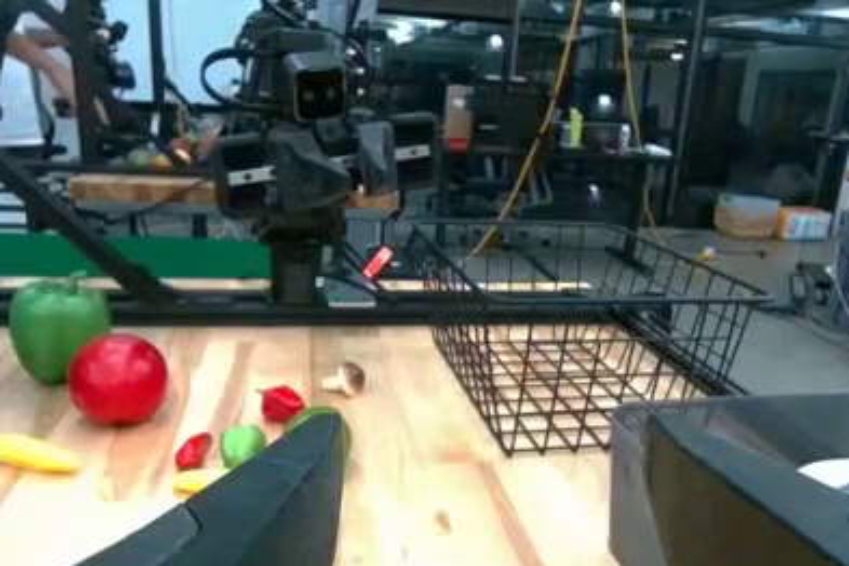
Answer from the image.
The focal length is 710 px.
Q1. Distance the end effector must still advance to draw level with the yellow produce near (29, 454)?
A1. Approx. 29.4 centimeters.

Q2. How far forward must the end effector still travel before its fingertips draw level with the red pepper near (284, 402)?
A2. Approx. 37.8 centimeters.

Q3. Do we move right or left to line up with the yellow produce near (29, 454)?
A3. Left.

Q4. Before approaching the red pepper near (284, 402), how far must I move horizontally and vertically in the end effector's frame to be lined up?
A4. Left 13.2 centimeters, then down 17.8 centimeters.

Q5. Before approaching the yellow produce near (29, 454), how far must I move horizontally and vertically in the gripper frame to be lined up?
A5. Left 27.7 centimeters, then down 17.4 centimeters.

